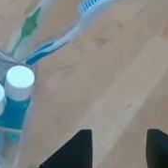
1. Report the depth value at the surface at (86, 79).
About 38.5 centimeters.
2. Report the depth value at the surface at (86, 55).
About 41.0 centimeters.
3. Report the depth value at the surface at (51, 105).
About 34.8 centimeters.
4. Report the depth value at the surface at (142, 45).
About 44.9 centimeters.
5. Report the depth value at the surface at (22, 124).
About 26.2 centimeters.
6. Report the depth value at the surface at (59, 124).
About 33.6 centimeters.
